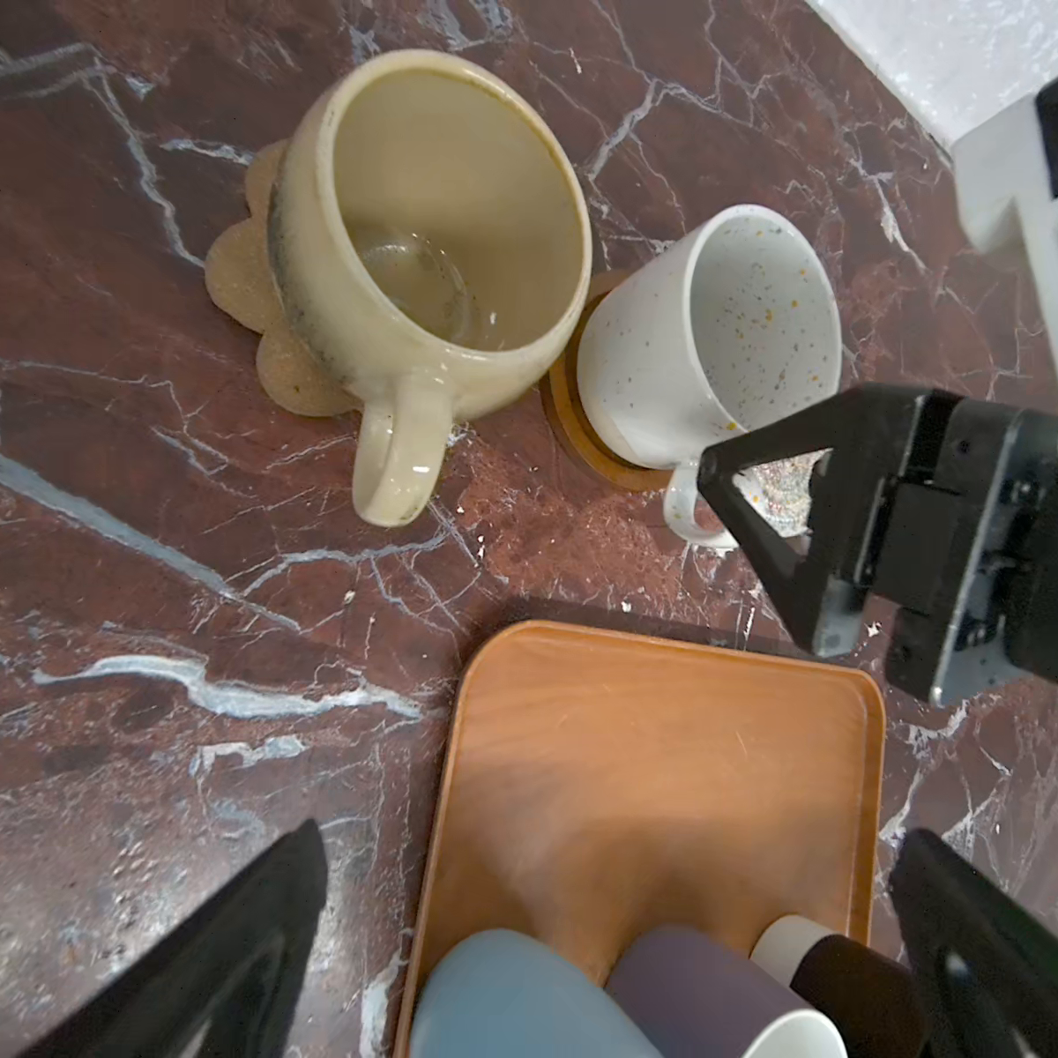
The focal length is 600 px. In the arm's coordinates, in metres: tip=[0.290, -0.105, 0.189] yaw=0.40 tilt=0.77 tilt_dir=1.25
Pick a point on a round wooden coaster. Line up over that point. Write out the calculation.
Round wooden coaster: at (593, 448)
Going straight down, the gripper lands at: (362, 693)
Gap right in the picture ≈ 0.104 m
Gap up in the picture ≈ 0.105 m
Picture right, in the arm's axes = (cos(yaw), sin(yaw)) = (cos(0.40), sin(0.40)) = (0.921, 0.389)
Picture up, in the arm's axes = (-sin(yaw), cos(yaw)) = (-0.389, 0.921)
Move = gap right * picture right + gap up * picture up = 0.104 * (0.921, 0.389) + 0.105 * (-0.389, 0.921) = (0.055, 0.137) m
Target = tip + move = (0.290, -0.105) + (0.055, 0.137) = (0.345, 0.032) m
Length of the move = sqrt(0.055^2 + 0.137^2) = 0.148 m
Lined up before the move (within 0.02 m)? 0.148 >= 0.02, so no
